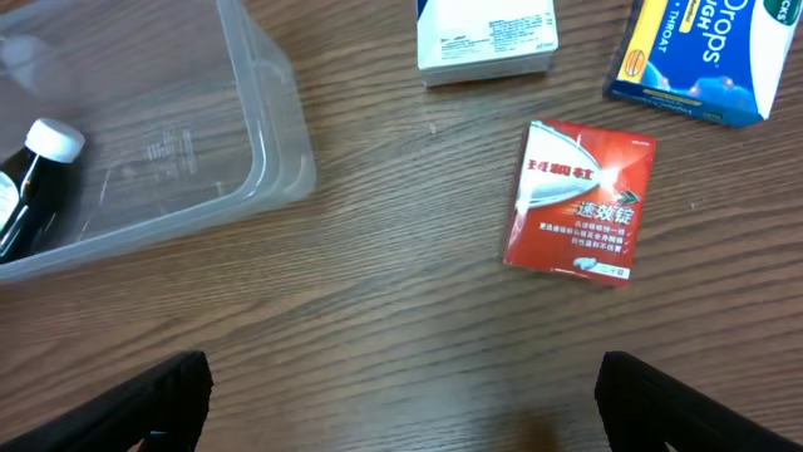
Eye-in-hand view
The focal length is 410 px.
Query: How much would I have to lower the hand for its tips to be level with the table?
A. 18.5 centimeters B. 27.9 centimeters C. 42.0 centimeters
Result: A
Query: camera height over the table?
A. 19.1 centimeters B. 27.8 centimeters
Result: B
